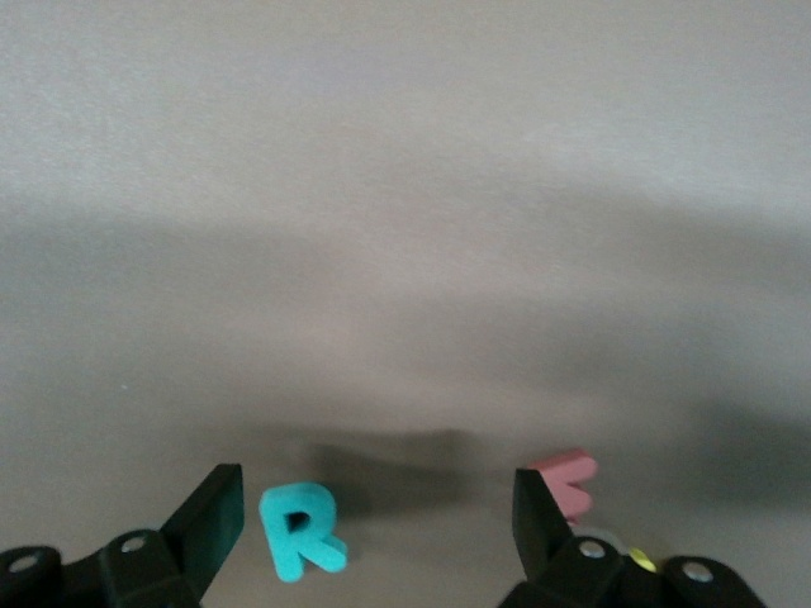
Prompt: Which way, and how far, should the hand shift sideways to be centered on the teal uppercase letter at column 299, row 513? Roughly is fine.
Response: 30 mm to the left.

Prompt: From the wrist camera's point of view, how high or low is the teal uppercase letter at column 299, row 513 relative to the gripper's aim? Roughly is fine.
Response: 15 mm down.

Prompt: how far forward along the gripper's pointing direction is the teal uppercase letter at column 299, row 513 relative to the finger tips
Roughly is fine.
Response: Roughly 16 mm.

